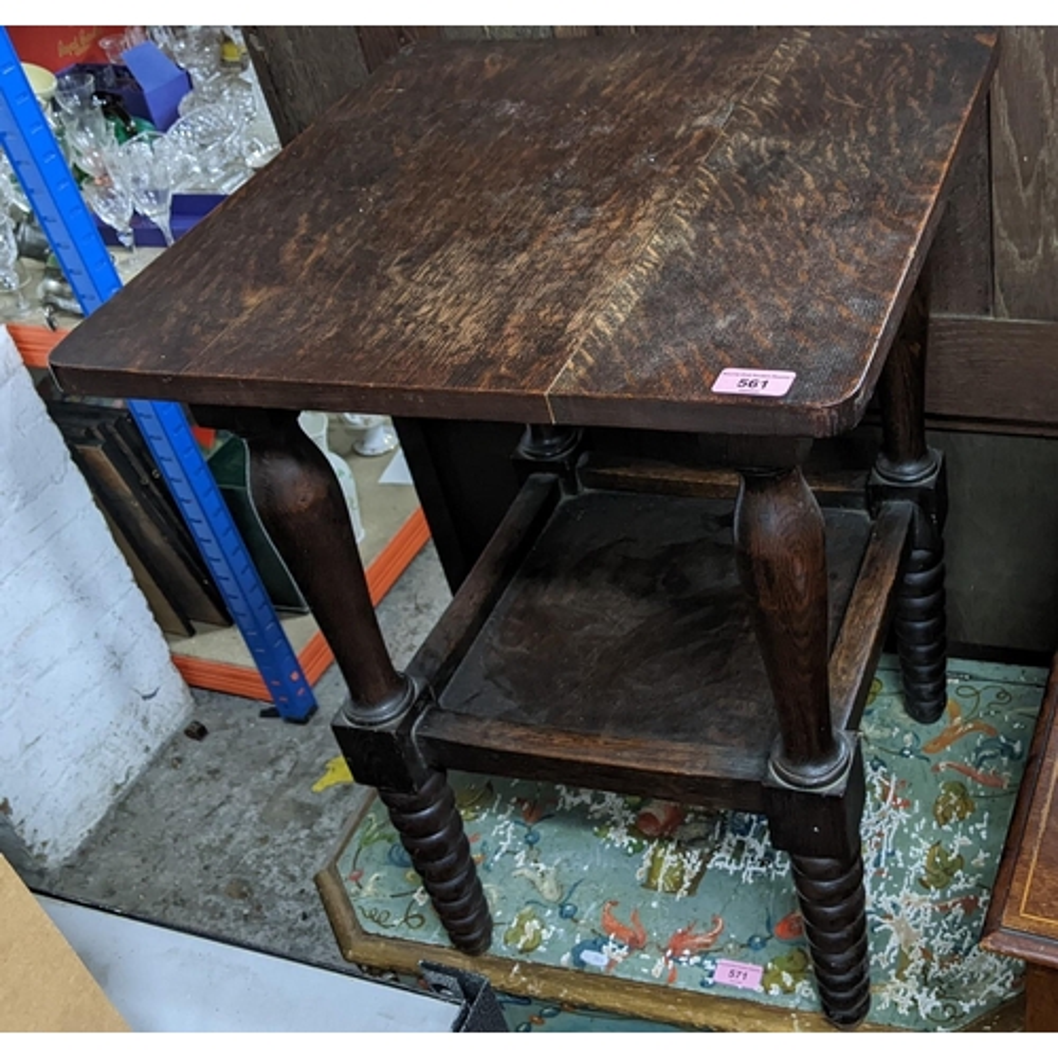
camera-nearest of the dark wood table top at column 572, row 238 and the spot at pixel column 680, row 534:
The dark wood table top at column 572, row 238
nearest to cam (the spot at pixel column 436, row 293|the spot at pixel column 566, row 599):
The spot at pixel column 436, row 293
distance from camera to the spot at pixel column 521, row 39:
171 cm
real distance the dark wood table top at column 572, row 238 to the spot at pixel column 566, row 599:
38 cm
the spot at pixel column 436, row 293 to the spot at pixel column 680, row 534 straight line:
42 cm
